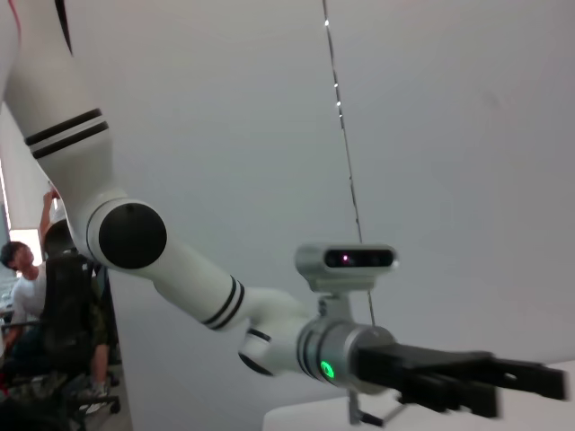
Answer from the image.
Input: From the camera, how far is point (297,221) in centimeters?
Output: The depth is 84.6 cm.
Input: Measure point (546,65) to point (538,102), straight line. I need it in centimeters.
Output: 5.8 cm or so.
Input: I'd like the distance from the camera to point (546,65). I need it in centimeters.
Output: Estimated at 84.4 cm.
Input: Of point (59,182) and point (403,260), which sits deeper in the scene?
Output: Looks like point (403,260).
Input: distance camera point (543,252)
I need it in centimeters.
Output: Maybe 85.9 cm.
Input: What distance separates point (538,102) from the camera in centimeters?
Output: About 84.7 cm from the camera.
Input: How far off is point (436,96) from whoever took this picture in centimeters?
Output: Estimated at 84.4 cm.
Input: In the actual world, point (543,252) is how far from point (436,96) in centimeters?
Output: My estimate is 29.6 cm.
